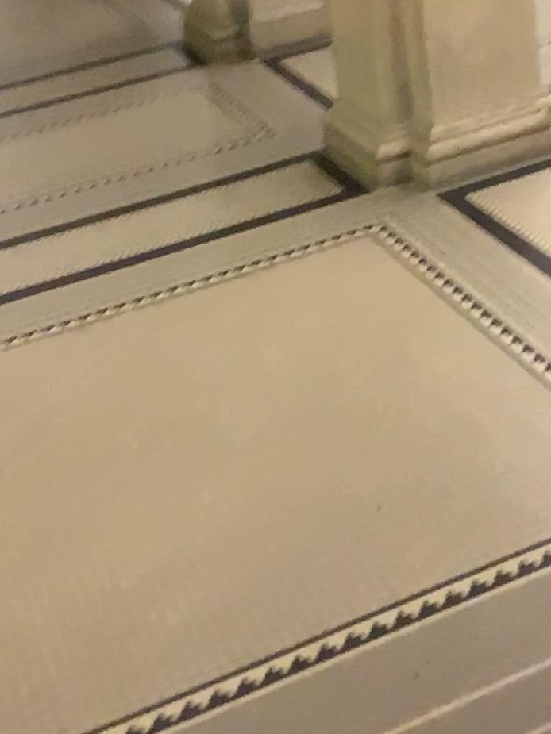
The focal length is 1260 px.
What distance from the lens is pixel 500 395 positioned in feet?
14.7

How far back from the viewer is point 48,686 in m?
3.62

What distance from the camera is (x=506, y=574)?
3720 mm

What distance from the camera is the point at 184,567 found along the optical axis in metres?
3.98

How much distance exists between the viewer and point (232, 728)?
340cm

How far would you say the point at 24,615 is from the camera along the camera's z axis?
3886 millimetres

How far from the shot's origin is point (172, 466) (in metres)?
4.46
